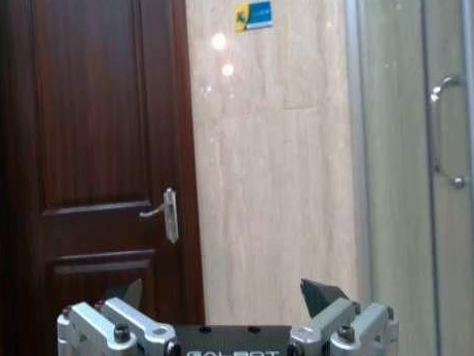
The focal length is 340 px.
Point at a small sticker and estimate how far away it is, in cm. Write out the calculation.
Position in the image: (253, 15)
Edge pixels: (234, 18), (271, 14)
Size in the image = √((271 − 234)² + (18 − 14)²) = 37 px
Real size ≈ 12.4 cm
Distance from the camera = focal length × real size ÷ size in the image = 340 × 12.4 ÷ 37 = 113.9 cm
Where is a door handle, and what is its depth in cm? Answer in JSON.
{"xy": [168, 206], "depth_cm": 126.6}
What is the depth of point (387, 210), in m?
1.087
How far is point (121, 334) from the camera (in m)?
0.129
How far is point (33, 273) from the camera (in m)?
1.331
